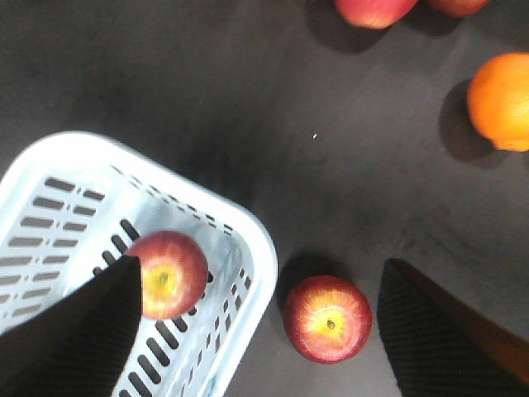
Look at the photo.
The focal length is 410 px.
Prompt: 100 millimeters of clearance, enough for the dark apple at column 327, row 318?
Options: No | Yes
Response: Yes

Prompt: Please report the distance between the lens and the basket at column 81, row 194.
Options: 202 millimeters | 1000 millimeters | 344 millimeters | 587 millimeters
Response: 344 millimeters

